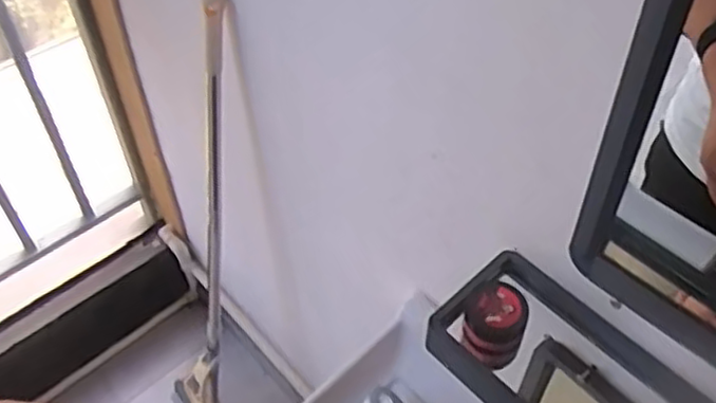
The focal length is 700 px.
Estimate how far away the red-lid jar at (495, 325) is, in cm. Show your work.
Endpoints: (495, 280), (495, 371)
True size ≈ 8.3 cm
Size in the image = 371 - 280 = 91 px
Depth = focal length × true size / size in the image = 700 × 8.3 / 91 = 63.8 cm
